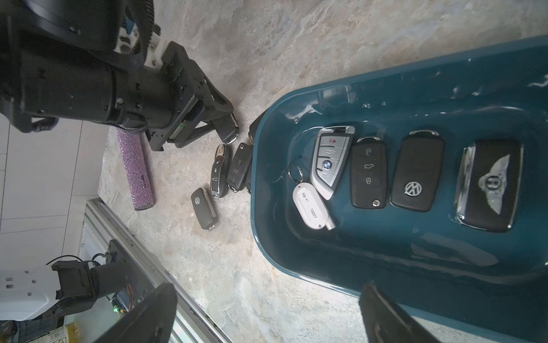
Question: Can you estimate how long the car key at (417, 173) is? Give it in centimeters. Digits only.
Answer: 7

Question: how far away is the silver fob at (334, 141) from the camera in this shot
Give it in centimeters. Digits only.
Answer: 22

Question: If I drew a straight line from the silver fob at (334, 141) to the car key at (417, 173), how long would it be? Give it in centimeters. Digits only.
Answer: 8

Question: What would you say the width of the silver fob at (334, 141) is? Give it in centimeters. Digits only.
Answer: 4

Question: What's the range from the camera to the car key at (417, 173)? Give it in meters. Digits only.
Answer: 0.17

